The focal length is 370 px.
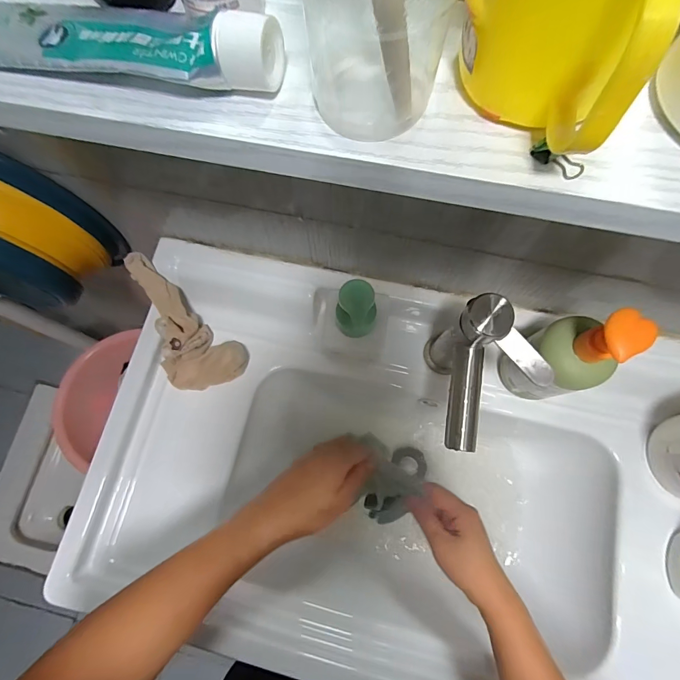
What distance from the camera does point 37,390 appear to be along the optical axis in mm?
1275

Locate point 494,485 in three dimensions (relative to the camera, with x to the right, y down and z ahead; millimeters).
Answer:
(232, 222, 554)

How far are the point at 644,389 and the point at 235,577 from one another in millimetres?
508

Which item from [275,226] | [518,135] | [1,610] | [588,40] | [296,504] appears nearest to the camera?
[588,40]

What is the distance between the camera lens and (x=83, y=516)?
0.422 metres

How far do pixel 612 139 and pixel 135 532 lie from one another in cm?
56.3

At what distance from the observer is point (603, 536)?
44.9 centimetres

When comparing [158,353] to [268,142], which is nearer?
[268,142]

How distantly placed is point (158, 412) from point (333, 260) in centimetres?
30.5

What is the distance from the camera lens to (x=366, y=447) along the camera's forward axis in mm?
358

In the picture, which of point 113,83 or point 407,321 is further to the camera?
point 407,321

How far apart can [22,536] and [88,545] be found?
3.924 ft

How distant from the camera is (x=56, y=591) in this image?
38.6 centimetres

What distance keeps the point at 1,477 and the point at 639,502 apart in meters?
1.693

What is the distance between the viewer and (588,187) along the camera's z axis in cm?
15.8

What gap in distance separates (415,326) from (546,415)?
0.782 feet

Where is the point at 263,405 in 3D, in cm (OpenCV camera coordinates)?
(-10.7, 9.3, 50.7)

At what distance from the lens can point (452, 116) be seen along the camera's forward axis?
17.2 cm

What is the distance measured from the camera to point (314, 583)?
46.6 cm

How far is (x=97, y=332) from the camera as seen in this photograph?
4.220ft

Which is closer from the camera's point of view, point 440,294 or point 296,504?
point 296,504

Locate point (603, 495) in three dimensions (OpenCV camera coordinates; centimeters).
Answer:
(33.0, 19.7, 46.3)

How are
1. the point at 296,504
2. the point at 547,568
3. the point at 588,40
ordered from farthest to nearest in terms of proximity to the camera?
the point at 547,568, the point at 296,504, the point at 588,40
